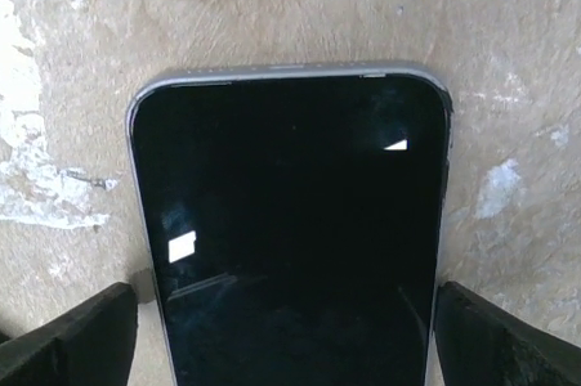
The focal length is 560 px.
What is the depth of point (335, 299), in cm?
14.6
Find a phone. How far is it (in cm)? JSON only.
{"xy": [290, 156], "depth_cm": 12.7}
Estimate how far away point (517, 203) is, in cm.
13.8
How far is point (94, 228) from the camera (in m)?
0.142
